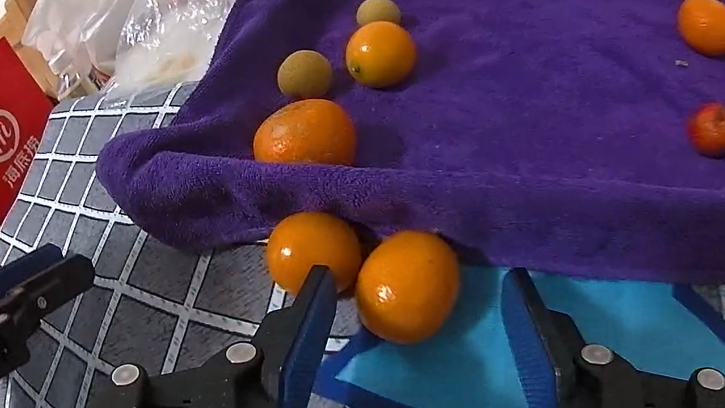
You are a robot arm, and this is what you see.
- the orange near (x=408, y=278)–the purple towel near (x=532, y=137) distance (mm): 86
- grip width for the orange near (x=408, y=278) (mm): 30
